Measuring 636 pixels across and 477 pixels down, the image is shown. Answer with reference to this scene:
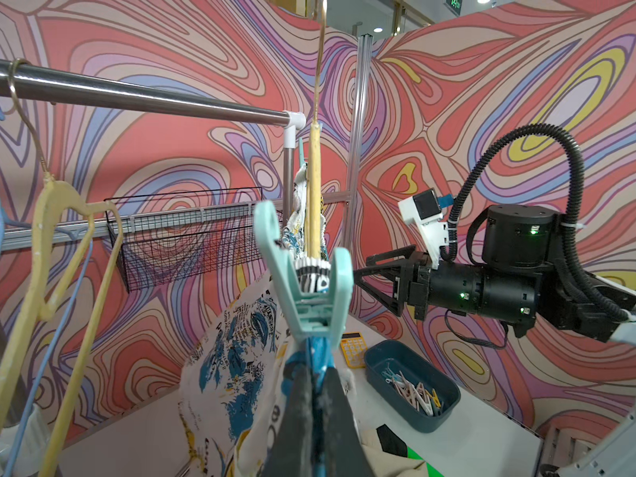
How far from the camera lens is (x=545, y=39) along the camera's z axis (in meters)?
0.58

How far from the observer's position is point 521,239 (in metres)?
0.29

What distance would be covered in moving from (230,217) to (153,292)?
10.22 inches

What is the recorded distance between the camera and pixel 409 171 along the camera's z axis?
0.87 metres

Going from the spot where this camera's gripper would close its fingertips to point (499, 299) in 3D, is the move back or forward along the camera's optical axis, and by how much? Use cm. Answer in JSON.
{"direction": "forward", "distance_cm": 21.8}

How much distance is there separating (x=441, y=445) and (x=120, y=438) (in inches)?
29.31

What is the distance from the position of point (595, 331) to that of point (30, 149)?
869 mm

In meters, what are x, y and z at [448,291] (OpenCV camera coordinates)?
(0.160, 0.061, 0.332)

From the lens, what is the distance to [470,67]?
690mm

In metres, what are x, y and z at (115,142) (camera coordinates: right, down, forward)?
(-0.422, -0.187, 0.545)

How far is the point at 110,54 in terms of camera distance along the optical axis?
50.6 centimetres

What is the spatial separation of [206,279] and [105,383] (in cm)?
31.7

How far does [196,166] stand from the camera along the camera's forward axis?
667mm

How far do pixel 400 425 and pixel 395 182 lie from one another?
665mm

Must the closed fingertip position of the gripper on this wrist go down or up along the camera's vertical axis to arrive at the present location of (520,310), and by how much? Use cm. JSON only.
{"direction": "down", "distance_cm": 2.7}

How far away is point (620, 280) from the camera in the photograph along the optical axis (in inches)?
22.42

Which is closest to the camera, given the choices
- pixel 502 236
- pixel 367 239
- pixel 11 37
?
pixel 502 236

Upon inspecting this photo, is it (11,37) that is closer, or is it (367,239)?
(11,37)

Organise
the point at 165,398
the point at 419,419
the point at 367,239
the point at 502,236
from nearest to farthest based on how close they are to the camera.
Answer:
the point at 502,236 → the point at 419,419 → the point at 165,398 → the point at 367,239

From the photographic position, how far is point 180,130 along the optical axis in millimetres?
623

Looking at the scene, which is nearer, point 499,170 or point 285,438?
point 285,438

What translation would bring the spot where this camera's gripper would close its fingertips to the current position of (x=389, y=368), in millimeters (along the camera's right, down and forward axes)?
(225, 329, 745)

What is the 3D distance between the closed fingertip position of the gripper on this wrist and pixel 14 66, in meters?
0.28

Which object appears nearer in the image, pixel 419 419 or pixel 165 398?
pixel 419 419

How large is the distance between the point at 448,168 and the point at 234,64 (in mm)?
642

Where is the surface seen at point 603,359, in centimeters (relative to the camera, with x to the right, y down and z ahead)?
(63.8, 25.4, 61.0)

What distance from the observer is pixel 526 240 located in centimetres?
29.0
